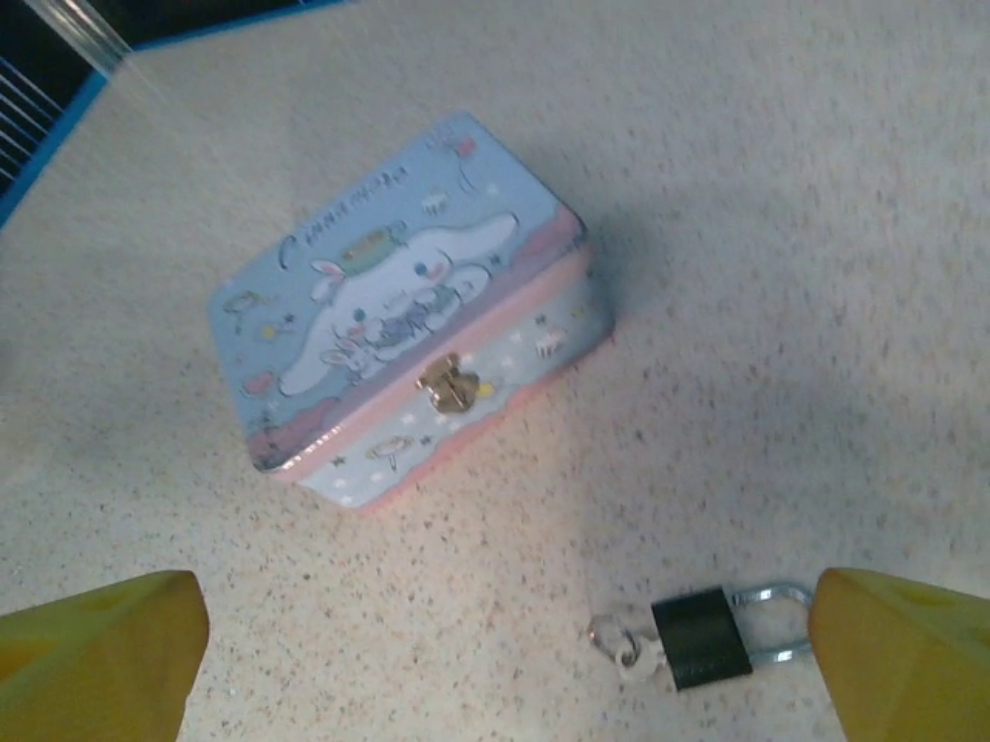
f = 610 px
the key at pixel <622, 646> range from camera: 9.5 inches.
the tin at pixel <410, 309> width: 6.8 inches.
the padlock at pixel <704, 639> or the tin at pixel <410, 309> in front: The padlock.
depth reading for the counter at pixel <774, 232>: 11.9 inches.
